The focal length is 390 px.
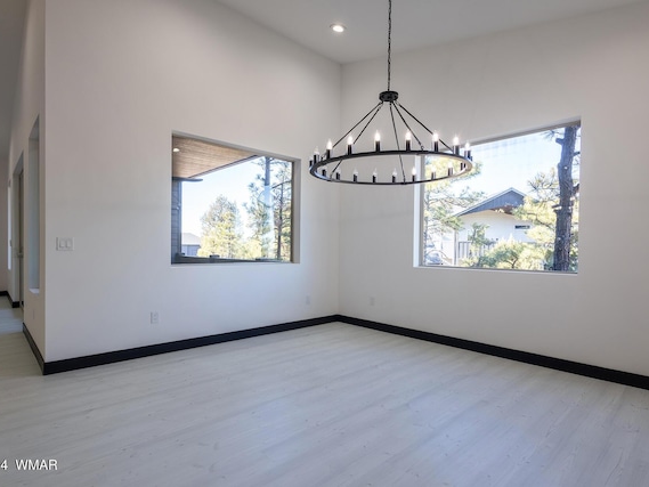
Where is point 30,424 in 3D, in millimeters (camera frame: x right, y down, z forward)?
(-1876, 1157, 2491)

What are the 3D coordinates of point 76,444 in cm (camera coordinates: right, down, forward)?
(-143, 116, 226)

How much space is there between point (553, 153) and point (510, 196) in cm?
61

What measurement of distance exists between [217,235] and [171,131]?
1277 millimetres

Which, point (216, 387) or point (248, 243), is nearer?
point (216, 387)

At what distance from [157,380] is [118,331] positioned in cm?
81

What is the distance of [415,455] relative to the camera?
2.18 meters

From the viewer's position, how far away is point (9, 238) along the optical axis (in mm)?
8190

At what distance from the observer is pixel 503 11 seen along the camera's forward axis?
13.0 ft

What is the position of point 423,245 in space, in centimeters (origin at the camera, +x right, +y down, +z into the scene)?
(131, 3, 505)

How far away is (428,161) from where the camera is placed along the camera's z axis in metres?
5.05

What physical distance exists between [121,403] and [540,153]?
455 cm

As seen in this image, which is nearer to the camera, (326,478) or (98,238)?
(326,478)

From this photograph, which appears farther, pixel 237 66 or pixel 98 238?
pixel 237 66

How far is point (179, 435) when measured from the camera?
238 cm

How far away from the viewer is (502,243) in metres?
4.37

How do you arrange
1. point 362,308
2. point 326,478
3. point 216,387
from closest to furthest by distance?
point 326,478
point 216,387
point 362,308

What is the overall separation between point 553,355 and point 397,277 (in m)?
1.98

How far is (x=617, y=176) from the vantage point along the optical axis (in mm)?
3515

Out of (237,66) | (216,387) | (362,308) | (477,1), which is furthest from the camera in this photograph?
(362,308)

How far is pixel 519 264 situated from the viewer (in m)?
4.23

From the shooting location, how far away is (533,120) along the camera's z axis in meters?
4.03

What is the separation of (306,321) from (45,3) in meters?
4.35
